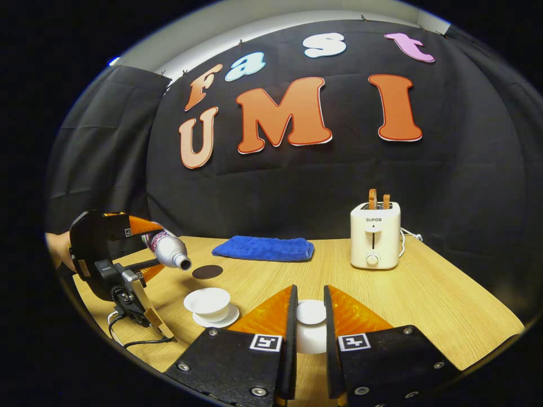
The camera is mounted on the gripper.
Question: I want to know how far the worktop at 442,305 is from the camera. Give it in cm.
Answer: around 13.7 centimeters

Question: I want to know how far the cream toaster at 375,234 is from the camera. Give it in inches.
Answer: around 12.3 inches

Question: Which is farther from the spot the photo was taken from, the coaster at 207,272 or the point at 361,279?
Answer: the coaster at 207,272

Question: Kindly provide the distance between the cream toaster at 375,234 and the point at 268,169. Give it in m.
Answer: around 0.430 meters

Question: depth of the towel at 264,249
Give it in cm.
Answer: around 54.3 centimeters

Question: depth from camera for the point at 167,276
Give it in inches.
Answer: around 16.6 inches

